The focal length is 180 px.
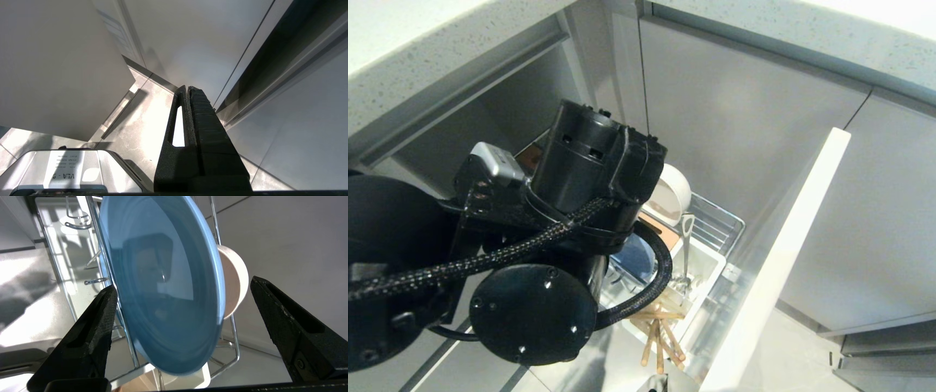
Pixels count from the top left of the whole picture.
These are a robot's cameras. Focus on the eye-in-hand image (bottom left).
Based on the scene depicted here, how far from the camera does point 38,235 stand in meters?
0.49

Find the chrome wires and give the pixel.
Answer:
(235, 337)

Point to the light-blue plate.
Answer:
[163,285]

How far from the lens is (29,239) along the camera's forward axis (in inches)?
18.86

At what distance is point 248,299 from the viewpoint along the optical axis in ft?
1.17
